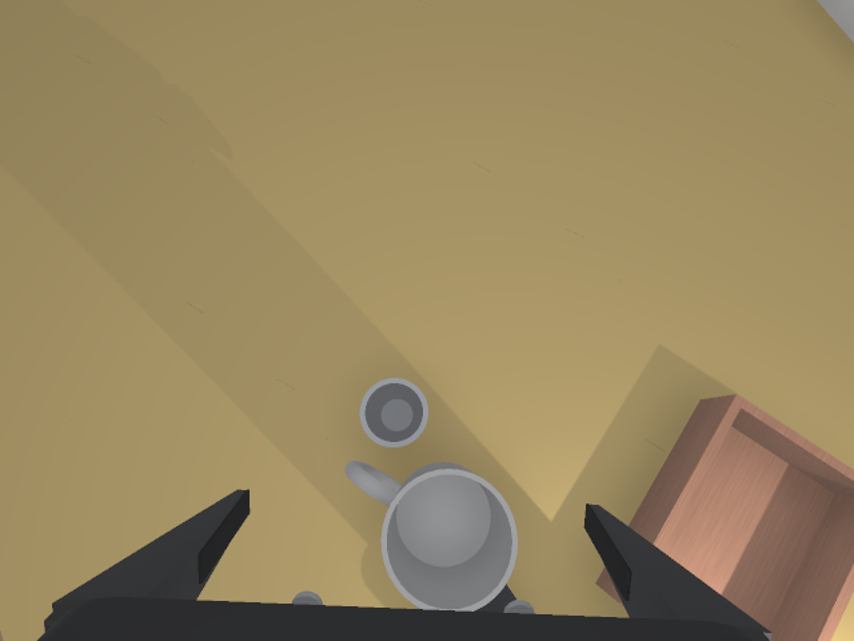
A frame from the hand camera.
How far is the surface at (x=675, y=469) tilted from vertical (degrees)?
0°.
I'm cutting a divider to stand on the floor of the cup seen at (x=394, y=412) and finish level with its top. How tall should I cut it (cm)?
4 centimeters.
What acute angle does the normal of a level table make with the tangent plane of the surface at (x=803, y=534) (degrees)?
90°.
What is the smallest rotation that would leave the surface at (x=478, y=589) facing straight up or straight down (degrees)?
90°.
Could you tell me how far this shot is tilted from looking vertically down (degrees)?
13°.
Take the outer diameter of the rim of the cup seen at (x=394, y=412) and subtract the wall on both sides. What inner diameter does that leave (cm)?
4 centimeters.
